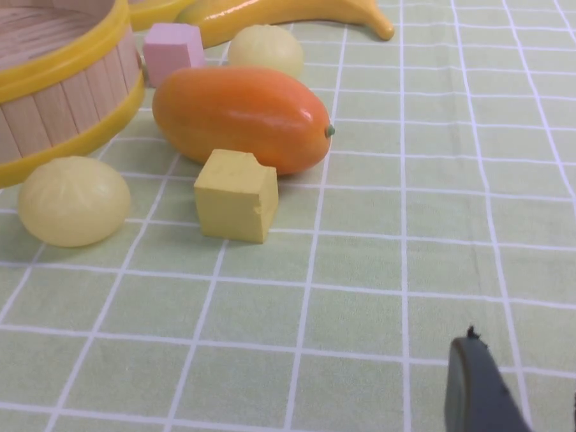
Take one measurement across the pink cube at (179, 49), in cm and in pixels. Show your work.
True size ≈ 4.2 cm
Edge pixels: (144, 58), (201, 45)
Size in the image = sqrt((201 - 144)^2 + (58 - 45)^2) = 58 px
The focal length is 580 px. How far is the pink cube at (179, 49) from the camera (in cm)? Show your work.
Distance from the camera = focal length * true size / size in the image = 580 * 4.2 / 58 = 42.0 cm
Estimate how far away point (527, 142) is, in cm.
37.3
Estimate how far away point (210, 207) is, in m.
0.302
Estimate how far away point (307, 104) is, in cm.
32.2
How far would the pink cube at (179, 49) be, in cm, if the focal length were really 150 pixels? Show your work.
Distance from the camera = focal length * true size / size in the image = 150 * 4.2 / 58 = 10.9 cm
